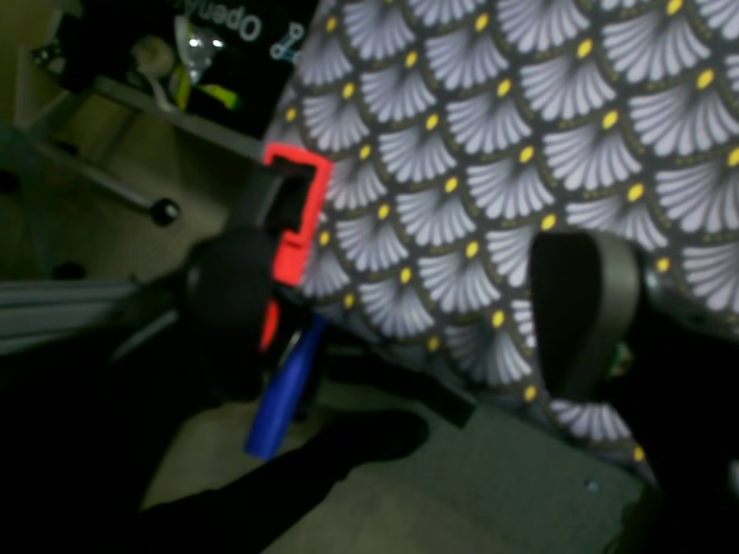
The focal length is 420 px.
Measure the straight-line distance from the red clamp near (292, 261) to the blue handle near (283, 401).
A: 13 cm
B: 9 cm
B: 9 cm

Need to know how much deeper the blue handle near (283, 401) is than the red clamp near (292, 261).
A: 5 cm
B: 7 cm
A: 5 cm

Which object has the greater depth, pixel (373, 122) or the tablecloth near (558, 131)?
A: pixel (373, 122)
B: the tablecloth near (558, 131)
A: pixel (373, 122)

